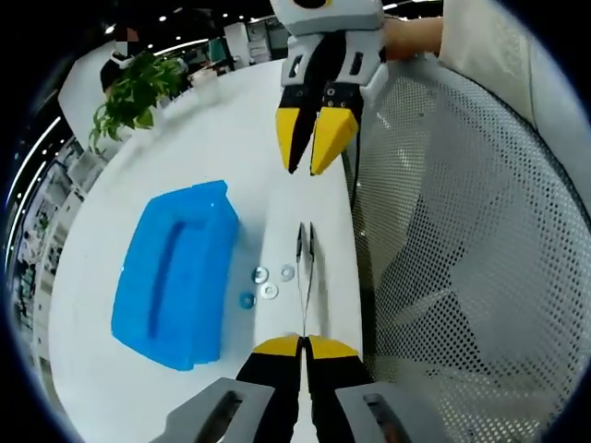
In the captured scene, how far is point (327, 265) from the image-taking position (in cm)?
17.3

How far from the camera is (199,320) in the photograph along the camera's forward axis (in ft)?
0.393

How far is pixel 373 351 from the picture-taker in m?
0.148

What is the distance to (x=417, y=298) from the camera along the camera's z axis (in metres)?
0.145

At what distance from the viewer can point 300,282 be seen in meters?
0.168

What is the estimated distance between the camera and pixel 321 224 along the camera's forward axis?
7.68 inches

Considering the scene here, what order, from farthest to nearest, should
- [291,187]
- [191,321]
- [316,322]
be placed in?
1. [291,187]
2. [316,322]
3. [191,321]

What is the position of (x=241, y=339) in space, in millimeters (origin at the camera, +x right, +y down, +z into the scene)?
(-57, 86, 148)

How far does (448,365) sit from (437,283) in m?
0.069

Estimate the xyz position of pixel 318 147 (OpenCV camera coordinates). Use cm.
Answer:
(0.7, -6.0, 11.4)

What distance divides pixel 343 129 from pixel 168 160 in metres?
0.421

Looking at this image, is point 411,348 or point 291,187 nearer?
point 411,348

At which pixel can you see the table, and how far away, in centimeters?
[232, 138], 31.5 centimeters

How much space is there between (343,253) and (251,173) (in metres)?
0.167

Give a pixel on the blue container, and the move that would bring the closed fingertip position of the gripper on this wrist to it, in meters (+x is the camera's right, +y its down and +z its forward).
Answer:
[176,271], offset (-0.151, -0.023, 0.068)

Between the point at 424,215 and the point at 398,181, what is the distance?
5.7 centimetres

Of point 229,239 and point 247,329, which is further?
point 229,239

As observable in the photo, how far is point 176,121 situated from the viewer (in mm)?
495

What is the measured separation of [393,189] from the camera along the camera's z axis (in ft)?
0.670
